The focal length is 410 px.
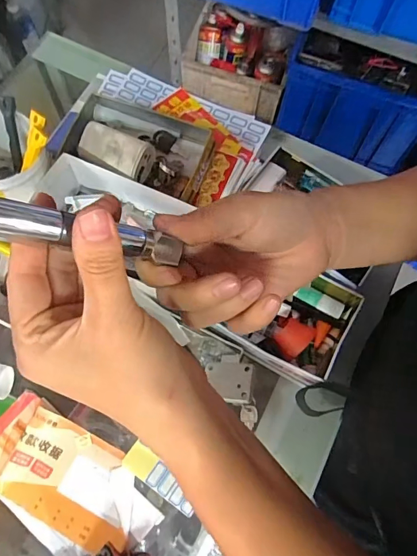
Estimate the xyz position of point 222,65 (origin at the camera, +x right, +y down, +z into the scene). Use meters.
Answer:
(0.039, -0.587, 1.184)

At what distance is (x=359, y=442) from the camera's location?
37.8 cm

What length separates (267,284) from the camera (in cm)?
24.9

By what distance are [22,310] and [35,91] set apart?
1.593ft

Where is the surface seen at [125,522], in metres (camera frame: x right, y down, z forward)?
(-0.075, 0.223, 0.362)

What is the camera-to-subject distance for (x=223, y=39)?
4.002 feet

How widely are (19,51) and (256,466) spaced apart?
188.4 cm

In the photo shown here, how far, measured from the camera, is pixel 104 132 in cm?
46.2

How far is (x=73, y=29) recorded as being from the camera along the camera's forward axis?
185.8cm

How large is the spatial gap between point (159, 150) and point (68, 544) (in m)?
0.413

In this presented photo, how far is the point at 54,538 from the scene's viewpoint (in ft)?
1.174

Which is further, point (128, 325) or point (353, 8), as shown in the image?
point (353, 8)

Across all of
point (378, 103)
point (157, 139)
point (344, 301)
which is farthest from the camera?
point (378, 103)

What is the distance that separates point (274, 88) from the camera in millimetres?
1143

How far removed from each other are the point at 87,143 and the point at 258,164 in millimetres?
199

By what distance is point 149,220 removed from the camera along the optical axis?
470 mm

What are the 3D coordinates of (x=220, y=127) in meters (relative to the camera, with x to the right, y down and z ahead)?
(0.015, -0.182, 0.517)

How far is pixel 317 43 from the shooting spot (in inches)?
44.34

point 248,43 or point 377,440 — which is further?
point 248,43

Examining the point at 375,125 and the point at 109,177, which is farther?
the point at 375,125

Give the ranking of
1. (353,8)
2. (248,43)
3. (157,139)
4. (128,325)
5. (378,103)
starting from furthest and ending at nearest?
(248,43) → (378,103) → (353,8) → (157,139) → (128,325)

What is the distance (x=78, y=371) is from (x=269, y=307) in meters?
0.094

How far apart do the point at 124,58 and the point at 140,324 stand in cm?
211.2
